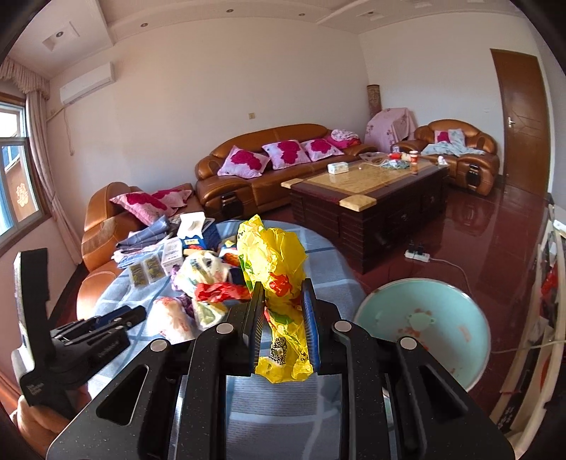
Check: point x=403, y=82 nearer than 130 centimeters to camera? No
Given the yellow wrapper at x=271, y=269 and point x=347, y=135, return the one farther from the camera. Point x=347, y=135
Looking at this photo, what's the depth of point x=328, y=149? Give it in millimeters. 2572 millimeters
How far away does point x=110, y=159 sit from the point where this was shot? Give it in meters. 2.060 meters
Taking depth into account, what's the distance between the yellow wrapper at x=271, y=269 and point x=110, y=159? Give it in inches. 120.9 inches
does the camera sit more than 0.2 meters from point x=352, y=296 Yes
